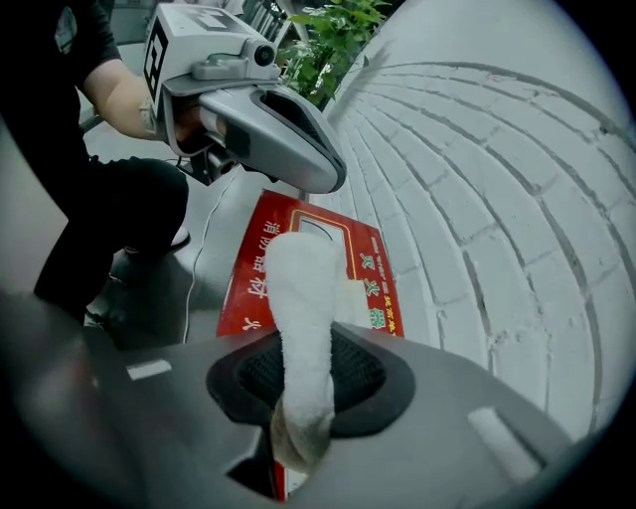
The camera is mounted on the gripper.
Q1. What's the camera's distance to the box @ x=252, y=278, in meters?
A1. 0.116 meters

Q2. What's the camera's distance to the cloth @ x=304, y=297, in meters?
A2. 0.088 meters

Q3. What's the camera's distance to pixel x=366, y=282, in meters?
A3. 0.162 meters

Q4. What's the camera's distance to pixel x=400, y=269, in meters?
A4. 0.241 meters

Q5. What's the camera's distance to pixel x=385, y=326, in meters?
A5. 0.139 meters

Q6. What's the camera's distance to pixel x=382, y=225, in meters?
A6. 0.314 meters

